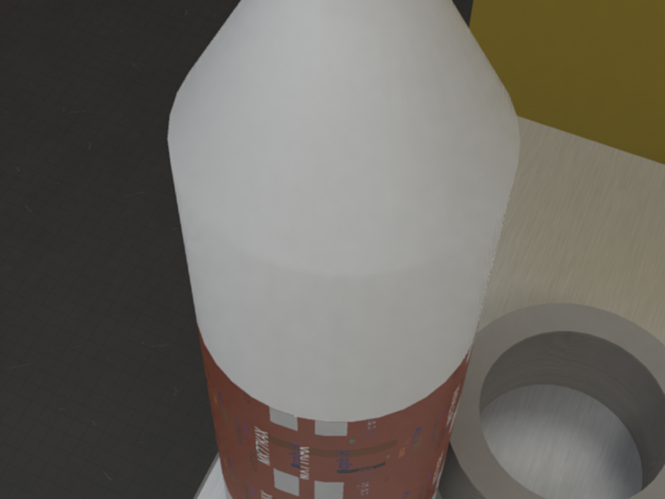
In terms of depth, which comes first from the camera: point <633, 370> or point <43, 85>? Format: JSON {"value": "point <633, 370>"}
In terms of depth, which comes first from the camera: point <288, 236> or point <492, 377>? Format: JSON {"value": "point <288, 236>"}
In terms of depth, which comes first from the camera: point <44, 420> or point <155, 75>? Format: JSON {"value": "point <44, 420>"}
